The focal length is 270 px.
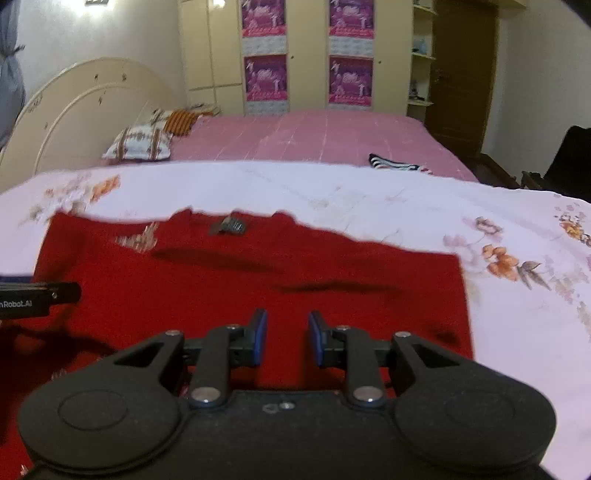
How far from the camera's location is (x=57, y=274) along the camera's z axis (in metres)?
0.211

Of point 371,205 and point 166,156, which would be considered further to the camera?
point 166,156

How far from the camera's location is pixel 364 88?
2078mm

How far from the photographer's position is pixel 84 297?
0.653 feet

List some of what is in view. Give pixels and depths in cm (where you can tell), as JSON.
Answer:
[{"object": "darker pink bed", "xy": [332, 137], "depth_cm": 122.3}, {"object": "striped cloth", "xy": [388, 164]}]

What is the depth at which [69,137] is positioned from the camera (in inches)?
40.54

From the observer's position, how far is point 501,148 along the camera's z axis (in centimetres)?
231.4

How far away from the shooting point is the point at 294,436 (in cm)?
4.6

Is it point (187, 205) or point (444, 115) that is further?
point (444, 115)

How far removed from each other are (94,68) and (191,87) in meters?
1.284

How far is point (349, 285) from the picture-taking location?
0.202 metres

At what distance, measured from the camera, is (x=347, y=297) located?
19.8 centimetres

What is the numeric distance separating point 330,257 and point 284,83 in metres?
2.429

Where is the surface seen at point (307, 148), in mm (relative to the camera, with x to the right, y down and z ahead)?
(76, -435, 1103)

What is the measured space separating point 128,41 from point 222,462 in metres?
2.255

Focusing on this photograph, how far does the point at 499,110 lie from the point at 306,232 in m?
3.499

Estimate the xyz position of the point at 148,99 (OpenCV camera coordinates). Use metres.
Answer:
(-1.058, -1.142, 1.638)

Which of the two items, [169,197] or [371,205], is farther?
[169,197]
